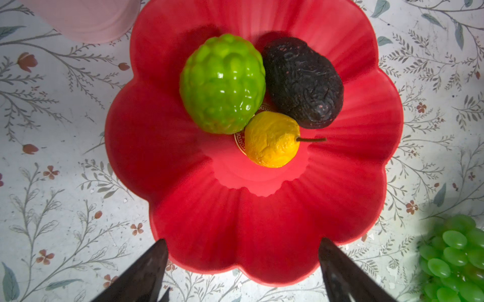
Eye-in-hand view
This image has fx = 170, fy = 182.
> If you rotated the image a full 360 degrees, which side of the small yellow fruit at pixel x=271, y=140 would the pink cup be on, left or right?
left
> Which half of the frame is the better place to drop a tool that must not touch the pink cup, right or left?
right
